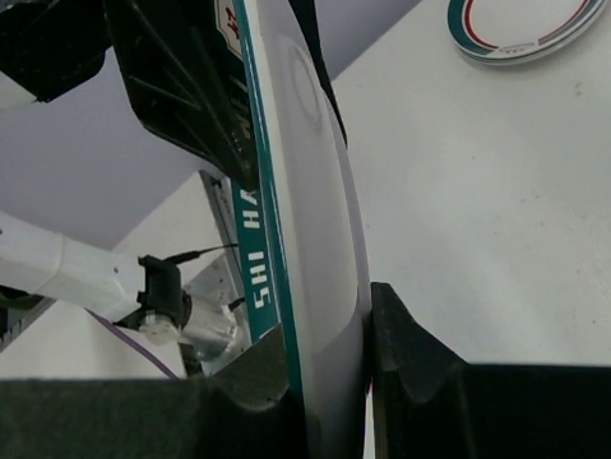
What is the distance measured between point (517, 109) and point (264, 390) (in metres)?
0.570

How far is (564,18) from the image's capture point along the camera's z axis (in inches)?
21.59

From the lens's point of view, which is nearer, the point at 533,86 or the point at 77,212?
the point at 533,86

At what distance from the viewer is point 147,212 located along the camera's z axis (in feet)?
3.030

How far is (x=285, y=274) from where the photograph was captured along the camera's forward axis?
8.5 centimetres

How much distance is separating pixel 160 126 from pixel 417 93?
0.498m

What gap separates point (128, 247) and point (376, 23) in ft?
1.902

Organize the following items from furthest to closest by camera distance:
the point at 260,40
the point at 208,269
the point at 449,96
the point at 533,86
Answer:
1. the point at 208,269
2. the point at 449,96
3. the point at 533,86
4. the point at 260,40

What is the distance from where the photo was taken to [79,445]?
0.033 m

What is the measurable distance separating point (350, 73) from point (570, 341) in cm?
49.7

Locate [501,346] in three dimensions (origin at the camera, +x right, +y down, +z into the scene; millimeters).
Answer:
(191, 114, 476)

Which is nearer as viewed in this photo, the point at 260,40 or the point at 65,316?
the point at 260,40

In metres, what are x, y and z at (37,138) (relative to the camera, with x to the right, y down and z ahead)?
(-0.389, -0.134, 0.762)

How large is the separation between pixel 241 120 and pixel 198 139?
3.6 centimetres

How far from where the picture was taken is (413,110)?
2.139ft

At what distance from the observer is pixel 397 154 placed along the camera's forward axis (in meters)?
0.641

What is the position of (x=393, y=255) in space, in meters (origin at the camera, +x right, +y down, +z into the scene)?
(0.105, 0.031, 0.590)

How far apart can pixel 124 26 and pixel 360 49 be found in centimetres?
65.7

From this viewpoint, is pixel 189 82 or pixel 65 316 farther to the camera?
pixel 65 316

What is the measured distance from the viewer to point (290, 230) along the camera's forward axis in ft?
0.278

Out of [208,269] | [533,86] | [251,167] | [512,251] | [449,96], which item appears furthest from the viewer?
[208,269]

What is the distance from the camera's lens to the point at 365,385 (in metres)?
0.107

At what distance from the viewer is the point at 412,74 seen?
67.7 centimetres
